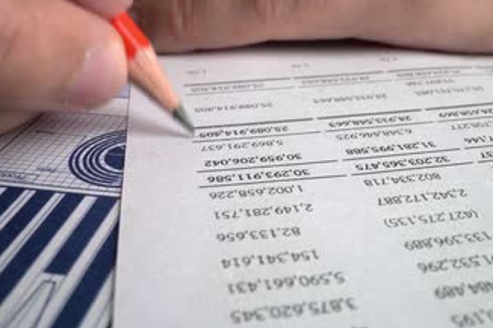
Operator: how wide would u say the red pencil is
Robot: 0.6 centimeters
